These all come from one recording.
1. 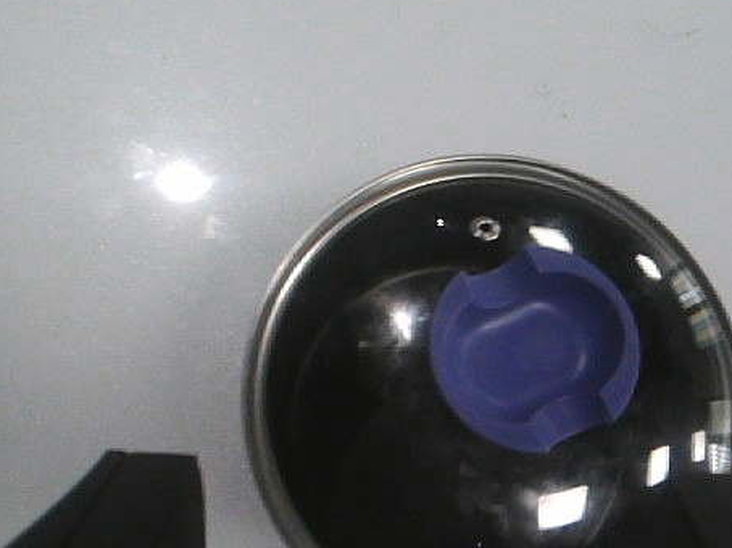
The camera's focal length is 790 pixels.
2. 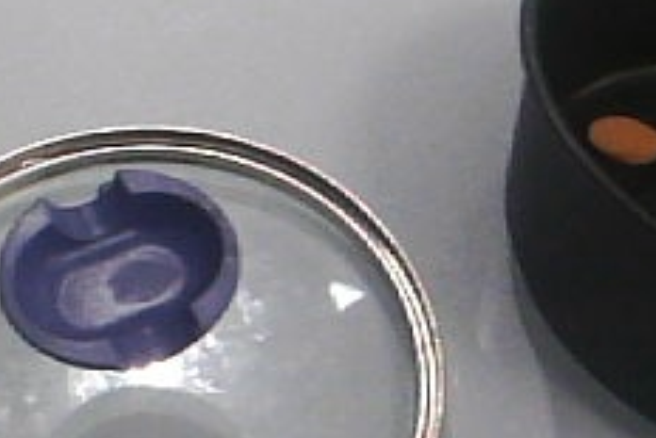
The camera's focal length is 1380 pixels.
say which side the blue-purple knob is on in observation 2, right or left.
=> left
